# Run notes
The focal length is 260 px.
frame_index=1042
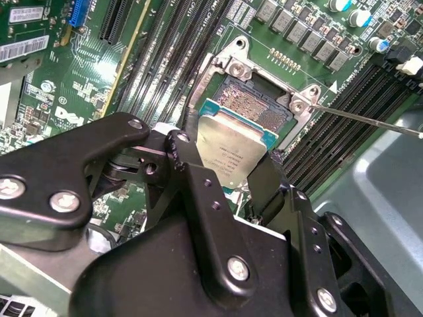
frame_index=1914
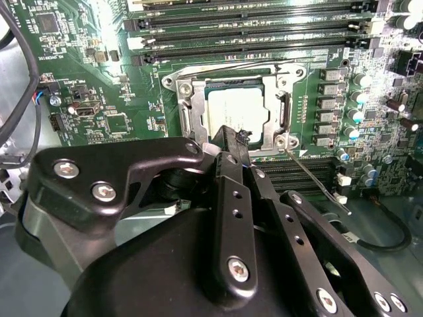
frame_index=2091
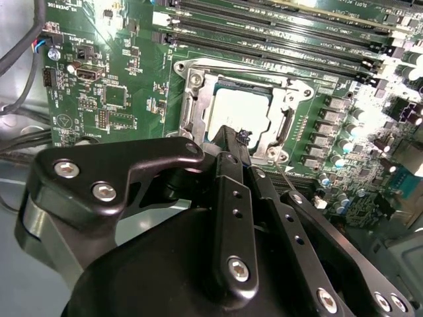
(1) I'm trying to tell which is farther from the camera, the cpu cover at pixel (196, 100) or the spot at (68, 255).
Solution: cpu cover at pixel (196, 100)
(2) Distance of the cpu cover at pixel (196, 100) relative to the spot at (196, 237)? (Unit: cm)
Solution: 12.8
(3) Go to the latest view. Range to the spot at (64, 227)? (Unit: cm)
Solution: 6.8
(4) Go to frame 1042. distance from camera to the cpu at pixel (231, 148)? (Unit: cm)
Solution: 14.6
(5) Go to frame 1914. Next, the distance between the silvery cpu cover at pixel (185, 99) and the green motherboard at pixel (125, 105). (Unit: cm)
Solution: 4.7
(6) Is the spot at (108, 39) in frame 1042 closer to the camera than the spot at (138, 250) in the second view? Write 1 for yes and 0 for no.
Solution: 0
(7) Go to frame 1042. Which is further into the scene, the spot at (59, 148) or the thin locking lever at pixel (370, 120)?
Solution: thin locking lever at pixel (370, 120)
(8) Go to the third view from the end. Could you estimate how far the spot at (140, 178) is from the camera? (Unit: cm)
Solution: 10.3
